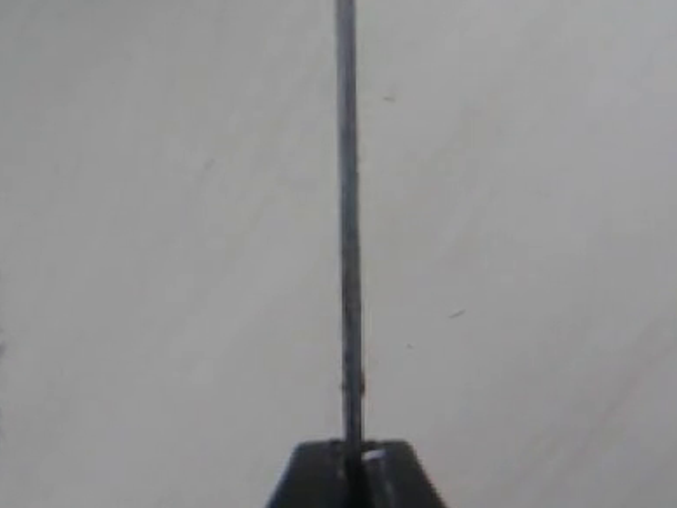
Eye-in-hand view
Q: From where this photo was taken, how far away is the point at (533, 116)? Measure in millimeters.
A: About 230 mm from the camera.
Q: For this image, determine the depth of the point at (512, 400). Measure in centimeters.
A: About 24.7 cm from the camera.
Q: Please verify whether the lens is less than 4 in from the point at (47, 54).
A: No
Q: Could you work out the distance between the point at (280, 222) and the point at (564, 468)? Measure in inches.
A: My estimate is 4.3 in.
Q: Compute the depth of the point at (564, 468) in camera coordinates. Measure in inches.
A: Around 9.8 in.
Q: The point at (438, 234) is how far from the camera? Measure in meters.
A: The camera is 0.239 m from the point at (438, 234).
